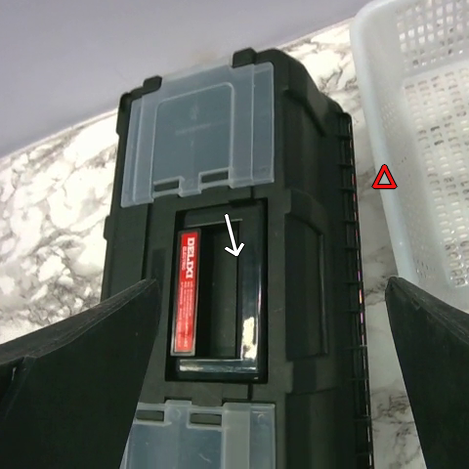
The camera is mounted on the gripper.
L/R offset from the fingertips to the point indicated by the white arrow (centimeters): left by 3.0
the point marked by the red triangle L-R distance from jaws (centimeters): right by 9.6
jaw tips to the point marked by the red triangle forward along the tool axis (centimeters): 18.8
